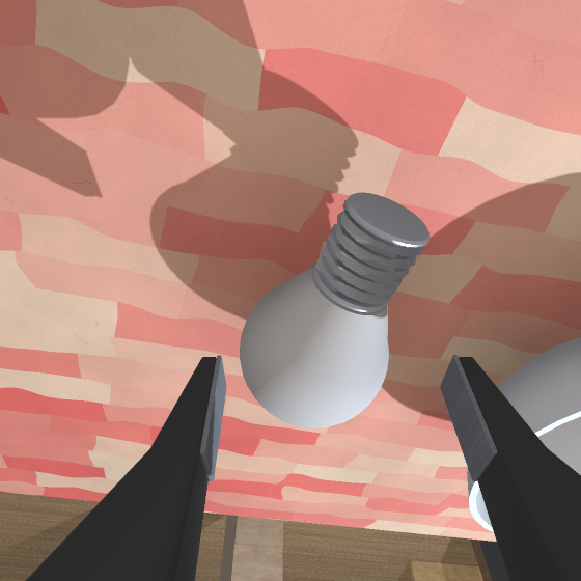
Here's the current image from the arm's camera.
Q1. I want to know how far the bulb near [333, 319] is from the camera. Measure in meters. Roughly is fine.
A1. The camera is 0.11 meters from the bulb near [333, 319].

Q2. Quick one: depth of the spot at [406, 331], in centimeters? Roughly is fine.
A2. 17 centimeters.

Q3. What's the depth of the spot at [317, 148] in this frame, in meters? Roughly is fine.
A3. The depth is 0.12 meters.

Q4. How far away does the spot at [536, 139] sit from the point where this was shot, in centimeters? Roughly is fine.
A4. It's roughly 12 centimeters from the lens.

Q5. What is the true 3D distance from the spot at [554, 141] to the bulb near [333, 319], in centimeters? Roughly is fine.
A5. About 9 centimeters.

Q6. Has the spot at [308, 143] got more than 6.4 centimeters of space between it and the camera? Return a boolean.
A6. true

